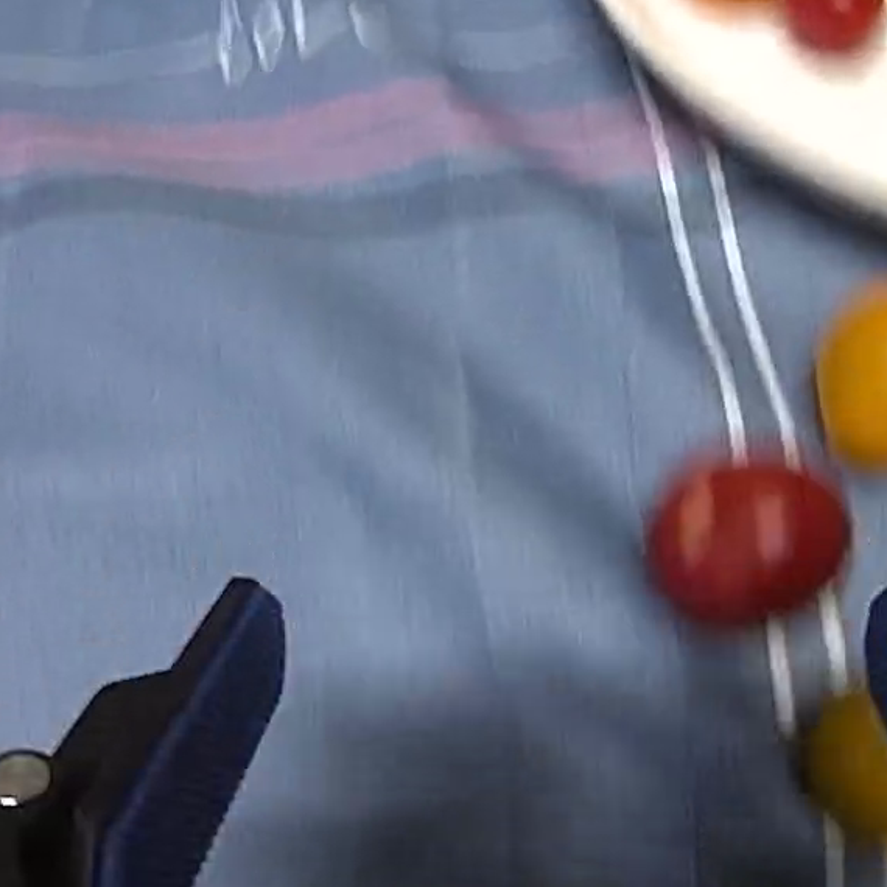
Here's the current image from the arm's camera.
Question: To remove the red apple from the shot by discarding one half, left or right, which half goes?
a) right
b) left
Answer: a) right

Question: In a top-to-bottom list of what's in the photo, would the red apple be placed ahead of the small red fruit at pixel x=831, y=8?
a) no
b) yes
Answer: a) no

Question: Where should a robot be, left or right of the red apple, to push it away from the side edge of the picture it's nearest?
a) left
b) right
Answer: b) right

